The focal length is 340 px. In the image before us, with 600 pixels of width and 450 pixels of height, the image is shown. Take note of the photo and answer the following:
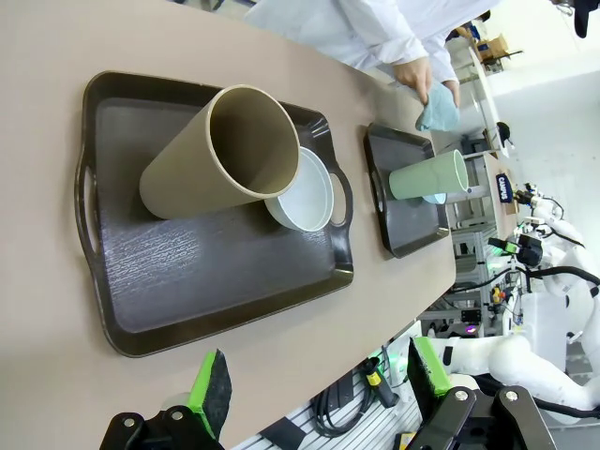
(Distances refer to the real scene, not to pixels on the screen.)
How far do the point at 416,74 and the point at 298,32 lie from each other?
0.265 metres

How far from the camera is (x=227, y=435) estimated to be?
35.9cm

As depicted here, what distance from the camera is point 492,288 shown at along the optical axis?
2111 millimetres

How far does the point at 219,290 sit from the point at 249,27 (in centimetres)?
40.8

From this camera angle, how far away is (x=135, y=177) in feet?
1.063

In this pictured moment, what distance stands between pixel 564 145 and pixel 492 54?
147.8 cm

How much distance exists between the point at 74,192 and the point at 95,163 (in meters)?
0.053

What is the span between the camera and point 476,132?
14.204 feet

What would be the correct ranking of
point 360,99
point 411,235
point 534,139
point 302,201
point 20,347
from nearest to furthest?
point 20,347, point 302,201, point 360,99, point 411,235, point 534,139

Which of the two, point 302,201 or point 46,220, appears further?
point 302,201

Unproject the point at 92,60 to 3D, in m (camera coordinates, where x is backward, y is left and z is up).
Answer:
(-0.291, 0.227, 0.187)

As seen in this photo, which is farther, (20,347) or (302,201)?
(302,201)

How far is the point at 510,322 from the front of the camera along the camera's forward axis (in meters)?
2.093

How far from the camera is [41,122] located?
25.0 centimetres

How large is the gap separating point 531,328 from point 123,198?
257.2 centimetres

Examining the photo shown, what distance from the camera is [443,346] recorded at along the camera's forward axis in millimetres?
877

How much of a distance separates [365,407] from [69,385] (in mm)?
752

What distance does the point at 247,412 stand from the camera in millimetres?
386

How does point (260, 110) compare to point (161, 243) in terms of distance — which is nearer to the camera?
point (260, 110)

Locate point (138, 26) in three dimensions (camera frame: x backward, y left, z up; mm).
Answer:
(-335, 200, 253)

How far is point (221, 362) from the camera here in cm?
12.6

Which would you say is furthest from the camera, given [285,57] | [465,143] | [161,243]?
[465,143]

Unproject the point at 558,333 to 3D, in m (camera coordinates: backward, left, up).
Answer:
(-1.873, -1.867, -0.738)
